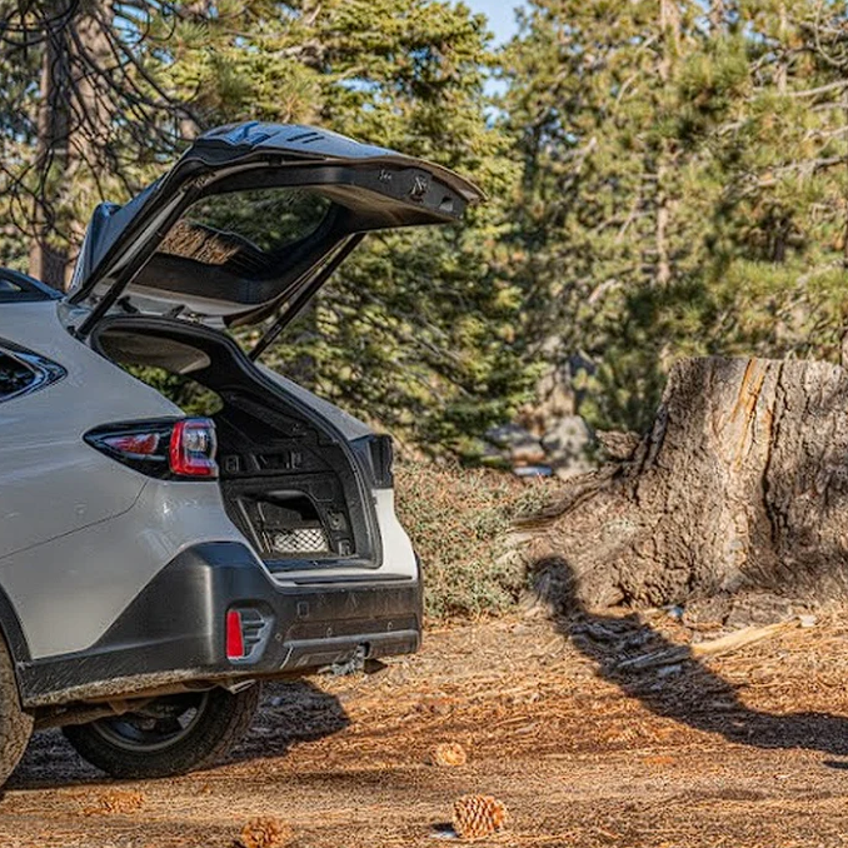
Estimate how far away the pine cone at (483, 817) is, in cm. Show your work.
Edge pixels: (450, 817), (509, 817)
Real size ≈ 16.2 cm
Apparent size = 509 - 450 = 59 px
Focal length ≈ 1680 px
Depth = focal length × real size / apparent size = 1680 × 16.2 / 59 = 461.3 cm
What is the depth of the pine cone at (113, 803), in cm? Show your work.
Edge pixels: (83, 805), (145, 801)
Real size ≈ 20.9 cm
Apparent size = √((145 - 83)² + (805 - 801)²) = 62 px
Depth = focal length × real size / apparent size = 1680 × 20.9 / 62 = 566.3 cm
